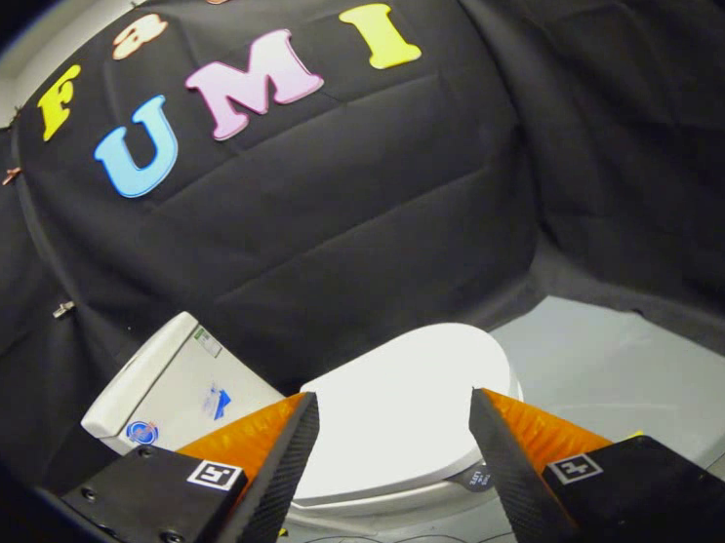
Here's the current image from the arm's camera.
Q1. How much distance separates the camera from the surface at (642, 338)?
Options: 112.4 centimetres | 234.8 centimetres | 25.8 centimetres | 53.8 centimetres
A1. 53.8 centimetres

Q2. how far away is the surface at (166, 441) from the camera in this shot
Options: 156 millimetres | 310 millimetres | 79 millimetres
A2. 310 millimetres

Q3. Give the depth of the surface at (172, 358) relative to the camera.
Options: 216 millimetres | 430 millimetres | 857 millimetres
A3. 430 millimetres

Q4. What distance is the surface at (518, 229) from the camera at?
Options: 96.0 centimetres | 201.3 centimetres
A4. 96.0 centimetres

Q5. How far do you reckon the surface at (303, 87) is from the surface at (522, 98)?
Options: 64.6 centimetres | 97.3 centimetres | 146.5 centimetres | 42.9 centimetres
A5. 64.6 centimetres

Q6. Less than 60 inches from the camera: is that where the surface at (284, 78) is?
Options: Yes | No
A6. Yes

